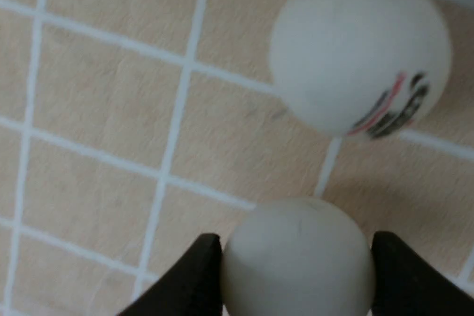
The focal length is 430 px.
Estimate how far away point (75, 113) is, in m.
0.135
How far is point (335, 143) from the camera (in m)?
0.123
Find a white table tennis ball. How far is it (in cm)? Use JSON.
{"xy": [360, 57], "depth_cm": 8.0}
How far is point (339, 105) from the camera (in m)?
0.085
